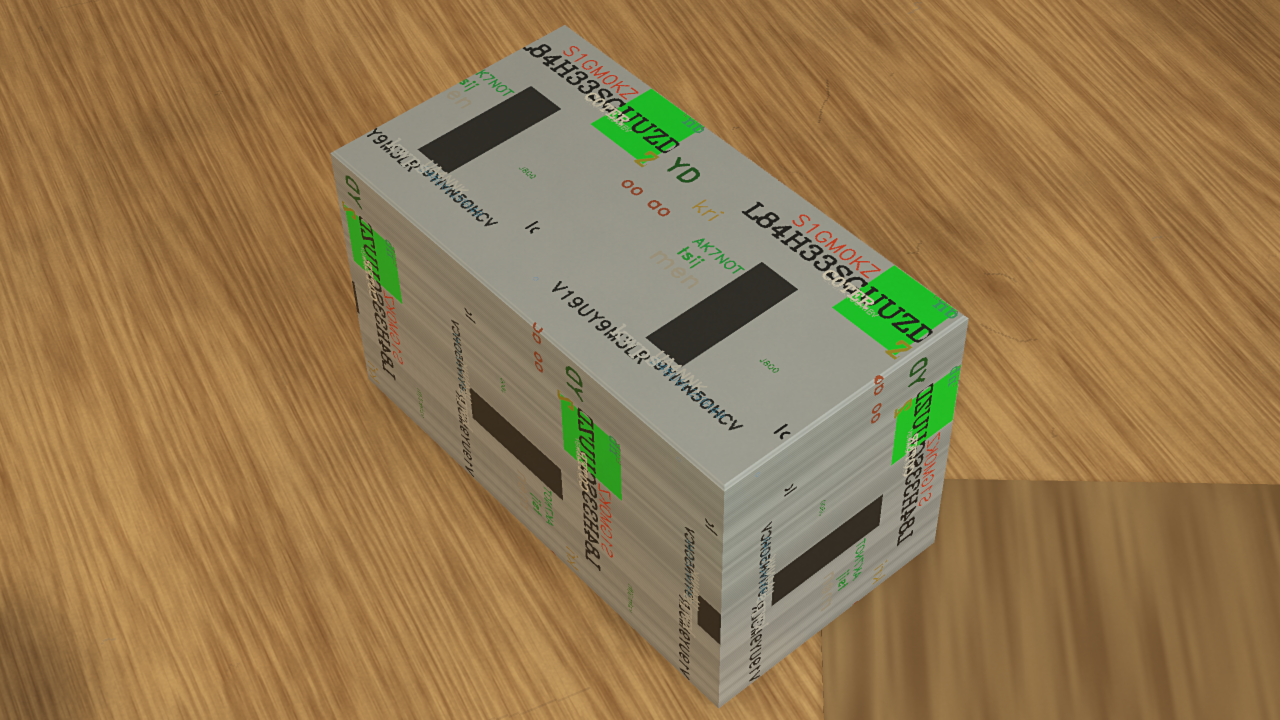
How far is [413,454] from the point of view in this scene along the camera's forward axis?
479 millimetres

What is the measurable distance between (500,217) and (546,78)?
0.150 ft

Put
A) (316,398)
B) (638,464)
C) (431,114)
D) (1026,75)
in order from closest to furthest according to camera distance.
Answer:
1. (638,464)
2. (431,114)
3. (316,398)
4. (1026,75)

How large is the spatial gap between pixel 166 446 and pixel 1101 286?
235mm

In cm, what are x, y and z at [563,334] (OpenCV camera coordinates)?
(-1.5, -0.5, 40.0)

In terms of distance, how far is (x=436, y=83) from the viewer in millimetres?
571

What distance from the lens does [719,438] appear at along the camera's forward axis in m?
0.382

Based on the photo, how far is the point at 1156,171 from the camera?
1.777 ft

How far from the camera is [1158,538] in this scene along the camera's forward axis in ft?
1.502

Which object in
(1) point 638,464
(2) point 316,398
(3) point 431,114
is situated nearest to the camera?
(1) point 638,464

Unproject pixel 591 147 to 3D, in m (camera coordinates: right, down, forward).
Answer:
(-0.010, -0.046, 0.438)

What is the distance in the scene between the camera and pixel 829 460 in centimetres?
39.7

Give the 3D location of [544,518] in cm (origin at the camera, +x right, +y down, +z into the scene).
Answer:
(-2.1, 3.5, 45.0)

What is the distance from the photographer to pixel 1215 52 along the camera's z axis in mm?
575

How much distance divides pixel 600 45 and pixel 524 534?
0.580 ft

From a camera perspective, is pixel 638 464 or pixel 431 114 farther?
pixel 431 114

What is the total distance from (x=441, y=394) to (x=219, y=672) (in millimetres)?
79

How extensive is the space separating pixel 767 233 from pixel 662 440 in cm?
5.9

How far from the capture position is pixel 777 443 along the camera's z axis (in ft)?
1.249

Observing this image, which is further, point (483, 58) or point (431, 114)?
point (483, 58)

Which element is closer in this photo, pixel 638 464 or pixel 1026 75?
pixel 638 464

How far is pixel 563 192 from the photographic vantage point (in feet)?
1.405
